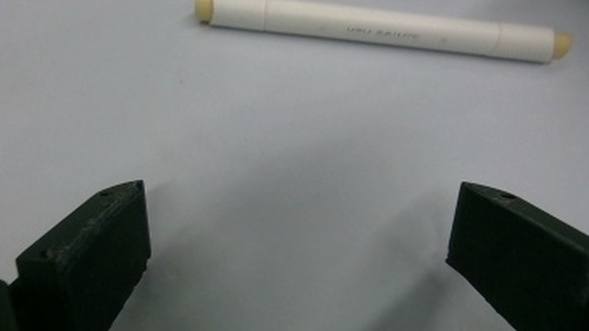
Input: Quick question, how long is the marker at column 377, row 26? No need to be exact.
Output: The longest visible dimension of the marker at column 377, row 26 is 6 inches.
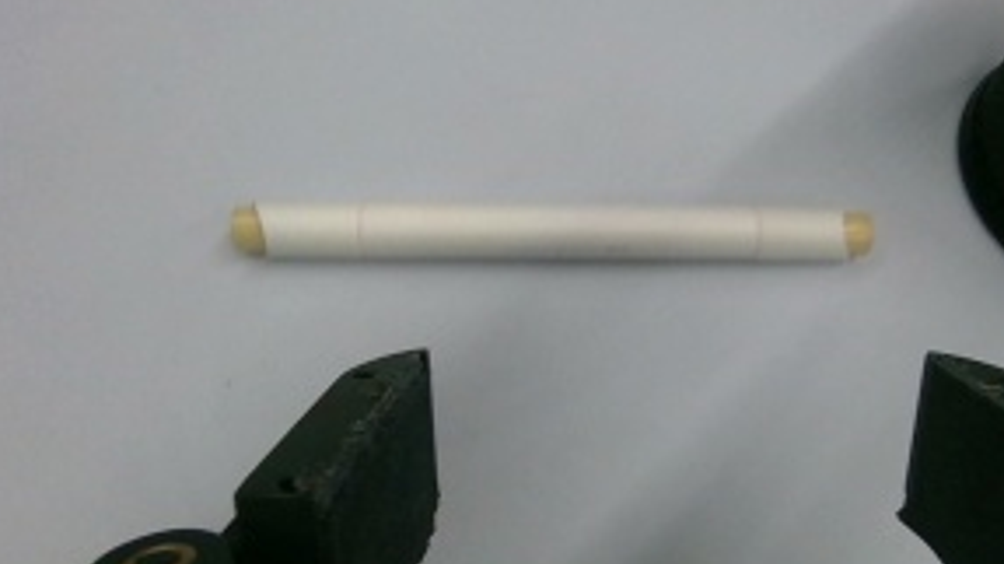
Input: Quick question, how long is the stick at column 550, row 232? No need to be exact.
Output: The longest visible dimension of the stick at column 550, row 232 is 6 inches.
